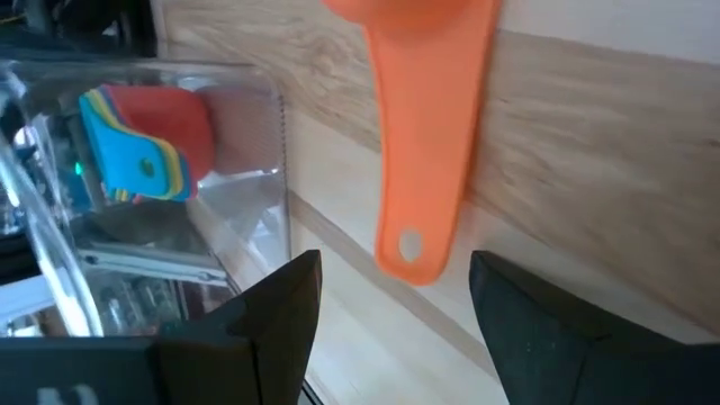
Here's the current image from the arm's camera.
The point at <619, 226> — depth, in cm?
7.9 cm from the camera.
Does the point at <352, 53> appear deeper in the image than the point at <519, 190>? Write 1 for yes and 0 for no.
1
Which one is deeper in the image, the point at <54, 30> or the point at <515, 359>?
The point at <54, 30>, by depth.
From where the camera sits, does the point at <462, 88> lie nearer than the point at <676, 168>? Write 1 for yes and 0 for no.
0
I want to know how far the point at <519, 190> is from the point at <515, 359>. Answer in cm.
~4.1 cm
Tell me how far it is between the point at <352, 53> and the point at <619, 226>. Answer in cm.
About 9.8 cm.
